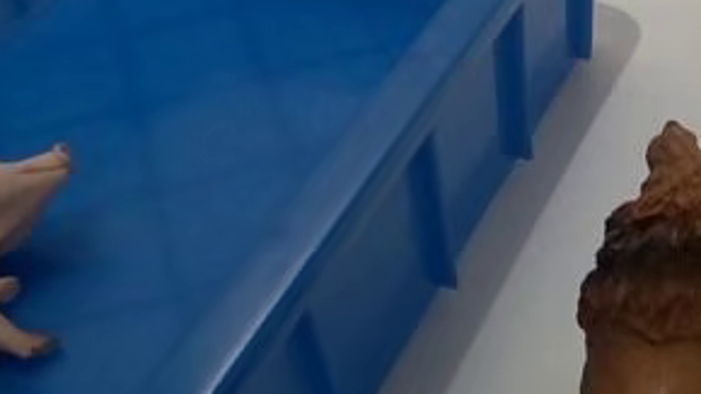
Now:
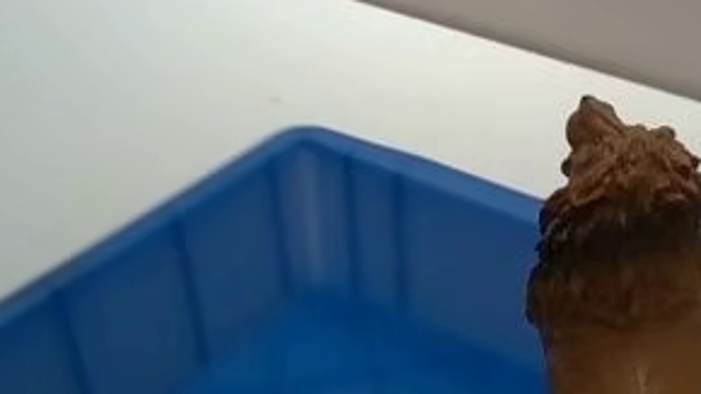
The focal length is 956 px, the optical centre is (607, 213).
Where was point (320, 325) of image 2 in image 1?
out of view
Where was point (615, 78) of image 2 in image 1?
out of view
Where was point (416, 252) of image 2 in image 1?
out of view
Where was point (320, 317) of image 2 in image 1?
out of view
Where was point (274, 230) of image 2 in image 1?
out of view
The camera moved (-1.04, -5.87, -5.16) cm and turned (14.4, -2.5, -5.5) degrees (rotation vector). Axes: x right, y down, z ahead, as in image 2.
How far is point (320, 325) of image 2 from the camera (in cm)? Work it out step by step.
Same point in image 1: out of view, so can't triangulate
Depth by eye ≈ 37.6 cm
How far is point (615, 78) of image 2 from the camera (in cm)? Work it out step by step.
Same point in image 1: out of view, so can't triangulate
Depth by eye ≈ 59.0 cm
